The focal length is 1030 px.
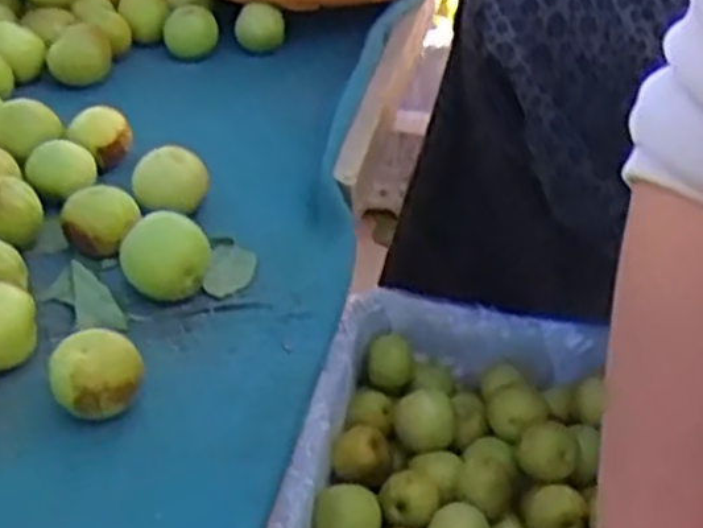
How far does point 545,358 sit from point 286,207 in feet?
0.757

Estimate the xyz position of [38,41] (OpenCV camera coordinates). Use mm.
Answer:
(-199, -142, 660)

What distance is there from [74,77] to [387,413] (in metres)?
0.299

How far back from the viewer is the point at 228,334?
466mm

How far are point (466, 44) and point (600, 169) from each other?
0.387 ft

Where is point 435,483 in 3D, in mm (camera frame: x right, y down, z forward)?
(49, 127, 597)

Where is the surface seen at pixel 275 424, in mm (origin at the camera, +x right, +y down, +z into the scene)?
(-31, 65, 423)

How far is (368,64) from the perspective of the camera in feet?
2.196

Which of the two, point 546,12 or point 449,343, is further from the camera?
point 449,343

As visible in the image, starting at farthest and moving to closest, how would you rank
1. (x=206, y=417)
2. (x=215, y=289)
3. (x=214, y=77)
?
(x=214, y=77) > (x=215, y=289) > (x=206, y=417)

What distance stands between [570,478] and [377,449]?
0.114 metres

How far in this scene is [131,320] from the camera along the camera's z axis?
0.465 metres

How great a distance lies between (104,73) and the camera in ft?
2.263

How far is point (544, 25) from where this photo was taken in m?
0.553

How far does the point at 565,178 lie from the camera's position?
56.3 centimetres

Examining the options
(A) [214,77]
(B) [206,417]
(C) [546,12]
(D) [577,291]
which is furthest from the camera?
(A) [214,77]

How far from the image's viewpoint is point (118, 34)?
2.291ft

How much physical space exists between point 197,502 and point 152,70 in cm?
37.7

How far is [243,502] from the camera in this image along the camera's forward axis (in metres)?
0.384

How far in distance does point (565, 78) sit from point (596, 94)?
0.021m

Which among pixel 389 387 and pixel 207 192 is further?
pixel 389 387

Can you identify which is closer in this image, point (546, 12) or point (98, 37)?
point (546, 12)

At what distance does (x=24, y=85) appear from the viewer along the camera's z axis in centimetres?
65.3
